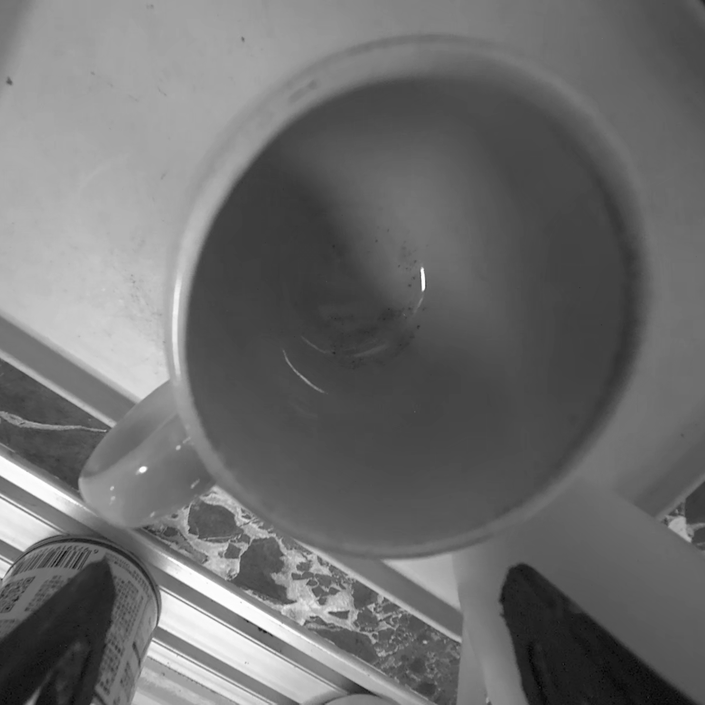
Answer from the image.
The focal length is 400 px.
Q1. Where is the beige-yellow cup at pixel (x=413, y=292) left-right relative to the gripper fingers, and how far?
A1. 3.8 cm to the right.

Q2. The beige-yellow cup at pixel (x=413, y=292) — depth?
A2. 13.1 cm.

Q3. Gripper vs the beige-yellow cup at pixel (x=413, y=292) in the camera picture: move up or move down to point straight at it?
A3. Up.

